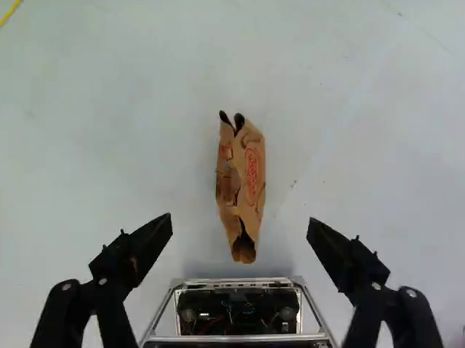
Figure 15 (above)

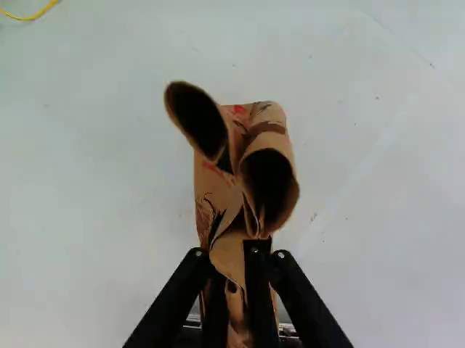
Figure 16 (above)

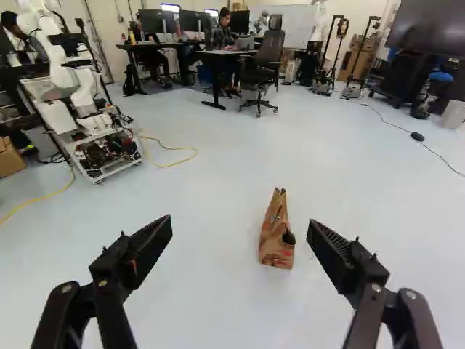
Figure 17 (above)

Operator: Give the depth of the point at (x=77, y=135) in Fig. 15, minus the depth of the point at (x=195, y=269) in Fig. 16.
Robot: 0.573m.
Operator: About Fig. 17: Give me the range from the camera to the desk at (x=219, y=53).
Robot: Approximately 2.120m.
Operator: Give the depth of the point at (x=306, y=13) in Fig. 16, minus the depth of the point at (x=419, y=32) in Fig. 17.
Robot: -2.405m.
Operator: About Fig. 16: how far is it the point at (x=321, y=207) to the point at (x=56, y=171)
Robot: Approximately 1.019m.
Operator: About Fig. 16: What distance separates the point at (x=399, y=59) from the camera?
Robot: Approximately 0.659m.
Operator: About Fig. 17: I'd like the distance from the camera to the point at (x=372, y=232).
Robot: Approximately 1.144m.
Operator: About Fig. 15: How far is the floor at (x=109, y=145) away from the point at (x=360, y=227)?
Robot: Approximately 1.099m.
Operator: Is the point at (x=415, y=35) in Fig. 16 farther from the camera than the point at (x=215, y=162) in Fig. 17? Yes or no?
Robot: No.
